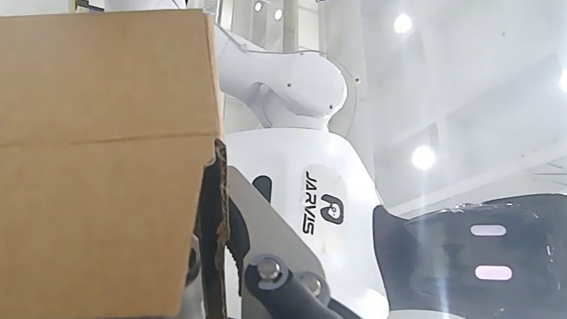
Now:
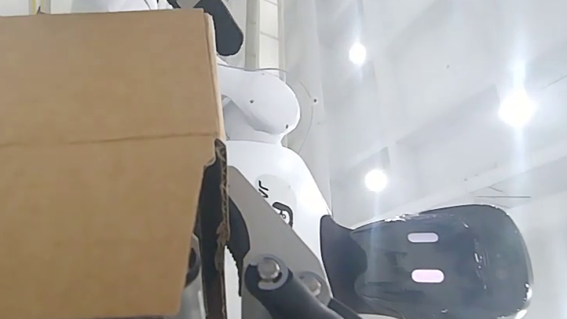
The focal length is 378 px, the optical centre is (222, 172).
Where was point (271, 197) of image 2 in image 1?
[321, 189]
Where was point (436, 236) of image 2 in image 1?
[503, 229]
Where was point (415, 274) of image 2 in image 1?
[479, 270]
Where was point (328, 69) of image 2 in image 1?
[371, 42]
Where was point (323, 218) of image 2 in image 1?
[375, 209]
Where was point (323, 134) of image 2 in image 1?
[365, 111]
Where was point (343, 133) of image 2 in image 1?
[387, 110]
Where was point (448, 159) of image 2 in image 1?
[502, 135]
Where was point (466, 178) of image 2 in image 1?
[522, 155]
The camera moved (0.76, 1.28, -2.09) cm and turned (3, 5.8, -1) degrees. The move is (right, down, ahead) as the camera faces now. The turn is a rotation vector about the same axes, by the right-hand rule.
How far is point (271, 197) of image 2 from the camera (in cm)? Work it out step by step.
Same point in image 1: (321, 189)
Lens distortion: small
With the camera's turn undone = (321, 189) rotated by (-3, -5.8, 1) degrees = (281, 210)
Shift in y = 210 − 197 = 13 px
Pixels from centre = 210 − 172 = 38 px
Depth = (focal length × move down − pixels from centre × move ahead) ÷ shift = (378 × 1.28 − 38 × (-2.09)) ÷ 13 = (483.84 − (-79.42)) ÷ 13 = 563.26 ÷ 13 = 43.3 cm
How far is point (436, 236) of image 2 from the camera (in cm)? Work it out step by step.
Same point in image 1: (503, 229)
Lens distortion: too large to triangulate
Depth ≈ 49.2 cm
